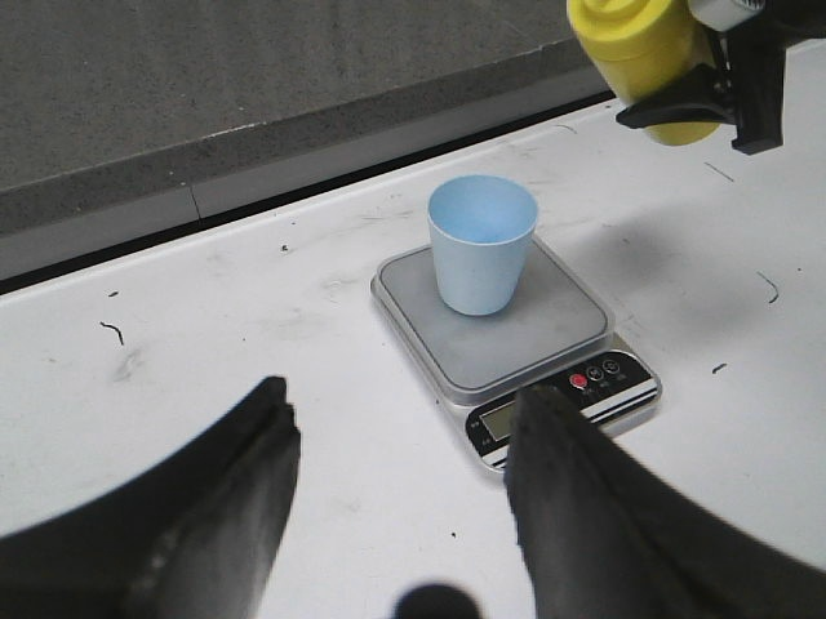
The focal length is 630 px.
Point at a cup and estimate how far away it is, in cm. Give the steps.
Position in the image: (480, 216)
Endpoints: (483, 176), (483, 315)
Size in the image = 315 - 176 = 139 px
True size: about 9.9 cm
Depth = focal length * true size / size in the image = 630 * 9.9 / 139 = 44.9 cm
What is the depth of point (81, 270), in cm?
55.7
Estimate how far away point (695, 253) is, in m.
0.563
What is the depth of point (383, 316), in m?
0.514
